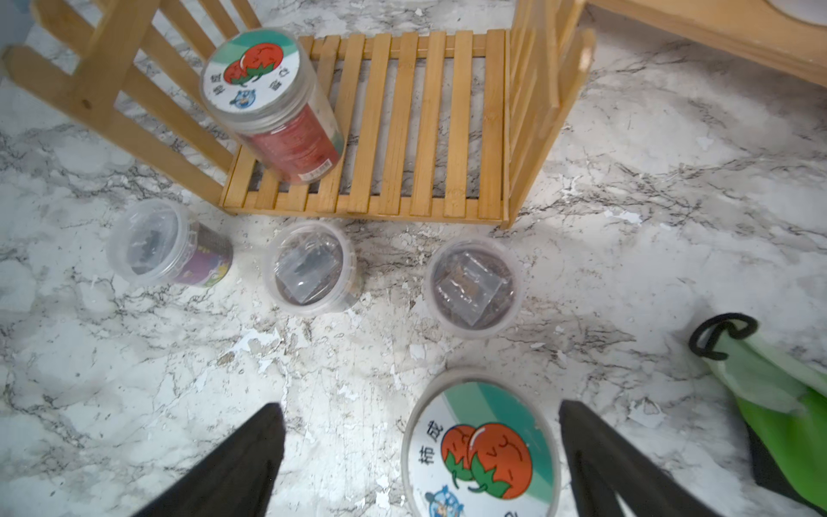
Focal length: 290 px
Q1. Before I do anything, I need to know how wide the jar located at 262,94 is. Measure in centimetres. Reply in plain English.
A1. The width across the jar located at 262,94 works out to 7.5 centimetres.

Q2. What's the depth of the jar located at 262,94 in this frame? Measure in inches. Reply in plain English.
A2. The camera sees the jar located at 262,94 at a depth of 8.2 inches.

